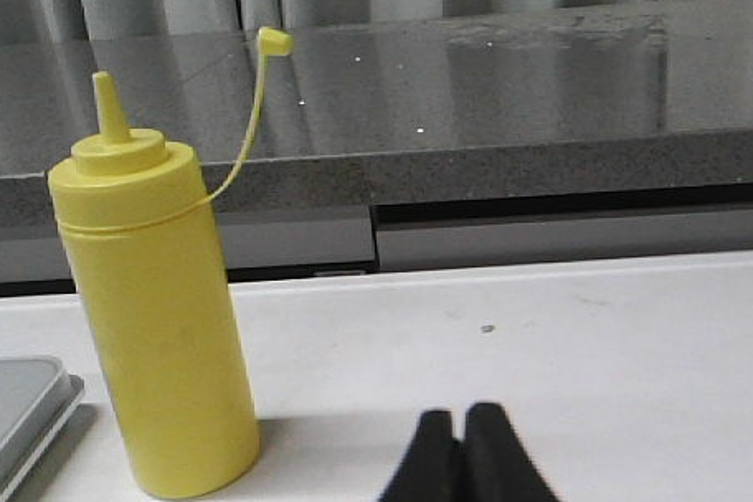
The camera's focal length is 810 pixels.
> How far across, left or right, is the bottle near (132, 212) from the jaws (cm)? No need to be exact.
left: 14 cm
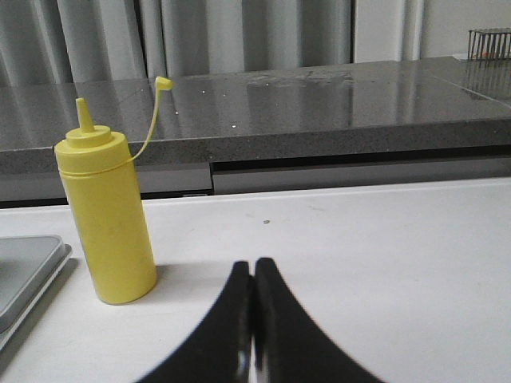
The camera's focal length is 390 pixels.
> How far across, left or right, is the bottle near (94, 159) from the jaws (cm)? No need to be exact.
left: 14 cm
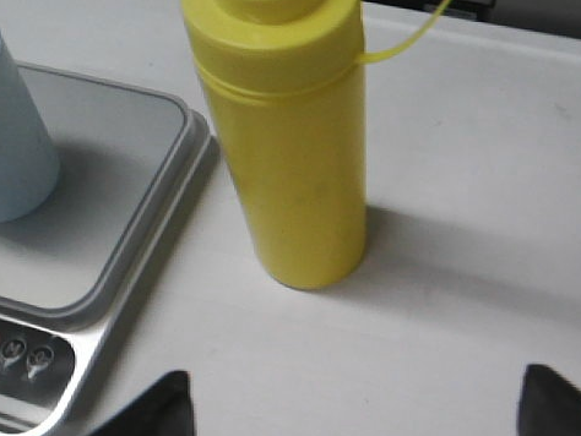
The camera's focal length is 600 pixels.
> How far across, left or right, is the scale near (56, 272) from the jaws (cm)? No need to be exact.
left: 15 cm
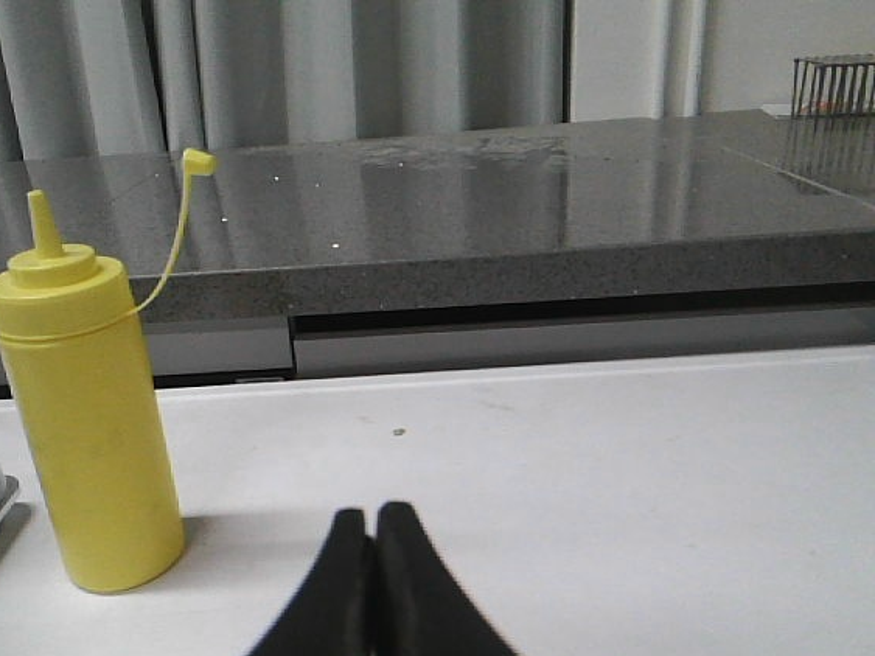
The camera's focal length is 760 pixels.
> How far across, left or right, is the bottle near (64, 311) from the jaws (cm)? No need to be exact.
left: 14 cm
